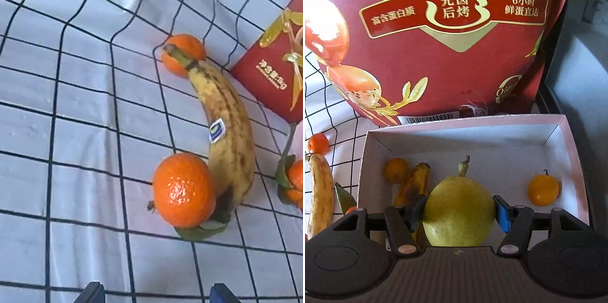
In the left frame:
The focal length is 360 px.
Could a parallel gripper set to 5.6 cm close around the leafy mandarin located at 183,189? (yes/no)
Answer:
Yes.
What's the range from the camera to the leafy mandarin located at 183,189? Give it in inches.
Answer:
8.0 in.
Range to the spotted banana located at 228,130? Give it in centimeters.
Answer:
27.3 cm.
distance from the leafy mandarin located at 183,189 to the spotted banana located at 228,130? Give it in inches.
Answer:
3.7 in.
